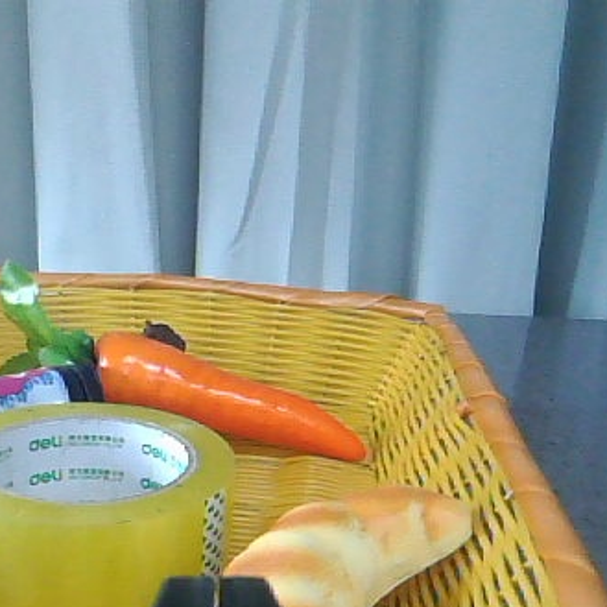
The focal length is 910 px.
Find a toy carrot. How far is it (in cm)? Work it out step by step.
Position in the image: (142, 368)
Opposite edges: (14, 320), (353, 460)
Apparent size = sqrt((353 - 14)^2 + (460 - 320)^2) = 367 px
Physical size: about 18.2 cm
Depth = focal length * physical size / apparent size = 910 * 18.2 / 367 = 45.1 cm
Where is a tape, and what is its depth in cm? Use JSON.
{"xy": [11, 471], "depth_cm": 34.9}
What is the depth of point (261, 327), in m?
0.524
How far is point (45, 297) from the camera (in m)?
0.532
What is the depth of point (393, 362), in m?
0.513
